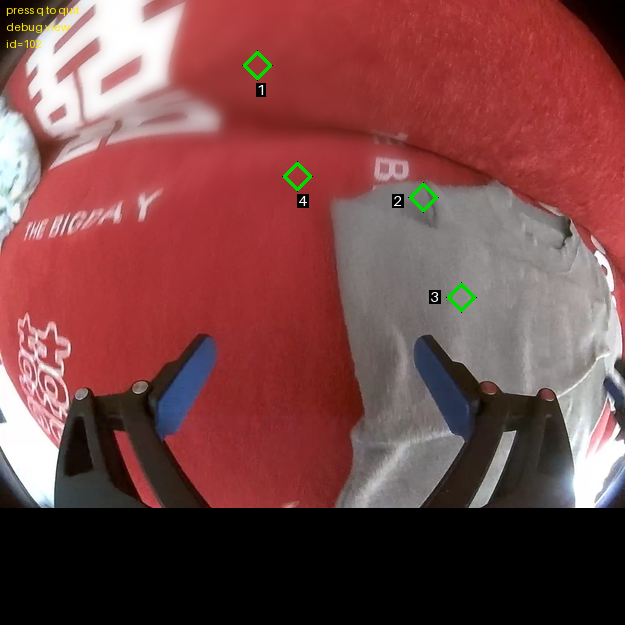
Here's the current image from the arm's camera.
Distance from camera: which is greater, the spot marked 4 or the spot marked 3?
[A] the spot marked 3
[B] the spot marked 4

[B] the spot marked 4

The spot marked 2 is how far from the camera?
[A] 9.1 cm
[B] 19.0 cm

[B] 19.0 cm

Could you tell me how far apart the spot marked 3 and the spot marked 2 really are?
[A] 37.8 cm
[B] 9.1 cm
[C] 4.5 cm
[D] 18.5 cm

[B] 9.1 cm

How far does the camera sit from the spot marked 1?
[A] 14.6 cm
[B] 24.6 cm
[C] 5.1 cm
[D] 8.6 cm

[A] 14.6 cm

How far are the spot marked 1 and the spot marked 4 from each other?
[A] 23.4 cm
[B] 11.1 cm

[B] 11.1 cm

